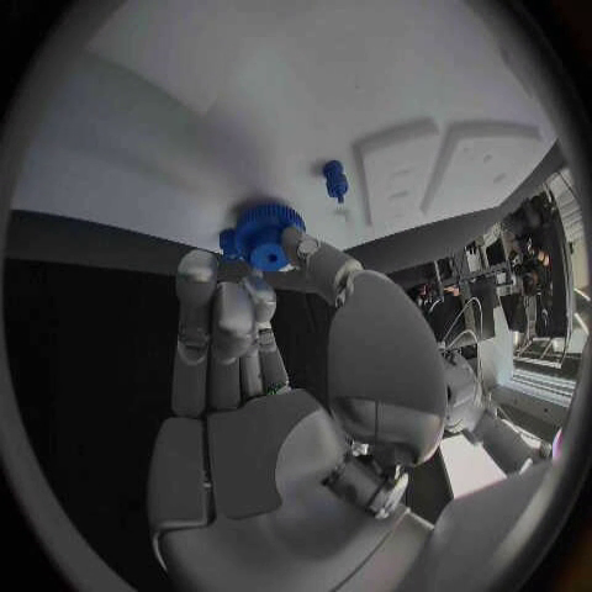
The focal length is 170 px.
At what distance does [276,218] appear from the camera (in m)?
0.116

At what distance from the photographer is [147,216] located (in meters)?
0.091

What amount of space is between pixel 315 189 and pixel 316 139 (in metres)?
0.040

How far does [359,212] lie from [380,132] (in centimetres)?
8.3

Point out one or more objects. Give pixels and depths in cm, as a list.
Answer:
- small blue peg (334, 181): 9.0 cm
- round blue gear (267, 233): 11.9 cm

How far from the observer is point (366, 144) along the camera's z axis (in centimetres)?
7.5

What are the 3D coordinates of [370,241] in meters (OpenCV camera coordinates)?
(0.117, -0.064, 0.226)

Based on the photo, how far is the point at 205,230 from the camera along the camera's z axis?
13.2cm

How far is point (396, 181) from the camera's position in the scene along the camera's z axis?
9.8 centimetres

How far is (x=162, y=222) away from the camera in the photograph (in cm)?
10.4

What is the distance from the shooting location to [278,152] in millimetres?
78

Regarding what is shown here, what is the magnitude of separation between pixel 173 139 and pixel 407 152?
0.128 metres

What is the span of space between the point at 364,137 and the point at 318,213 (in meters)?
0.075

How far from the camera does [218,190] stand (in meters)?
0.095

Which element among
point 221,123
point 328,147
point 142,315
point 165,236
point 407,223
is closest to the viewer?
point 221,123

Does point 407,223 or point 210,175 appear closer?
point 210,175

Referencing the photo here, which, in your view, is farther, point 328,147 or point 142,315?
point 142,315

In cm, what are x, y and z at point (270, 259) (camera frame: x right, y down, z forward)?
(-1.8, -2.4, 13.9)
